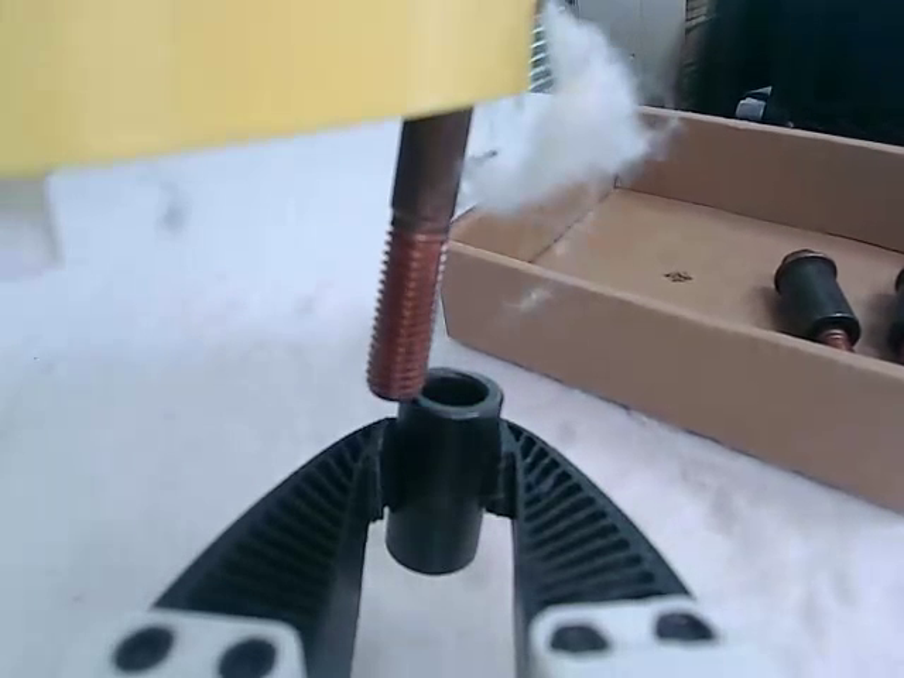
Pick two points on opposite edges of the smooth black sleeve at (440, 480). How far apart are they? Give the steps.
True size ≈ 4.0 cm
Endpoints: (433, 574), (449, 369)
Size in pixels = √((449 - 433)² + (574 - 369)²) = 206 px
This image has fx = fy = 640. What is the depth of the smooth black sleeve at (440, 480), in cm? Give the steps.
Depth = focal length · true size / size in pixels = 640 · 4.0 / 206 = 12.4 cm
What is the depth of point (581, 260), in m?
0.27
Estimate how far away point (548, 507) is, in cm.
10.0
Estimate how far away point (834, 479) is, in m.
0.17
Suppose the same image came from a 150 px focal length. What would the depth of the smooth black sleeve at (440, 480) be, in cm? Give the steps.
Depth = focal length · true size / size in pixels = 150 · 4.0 / 206 = 2.9 cm
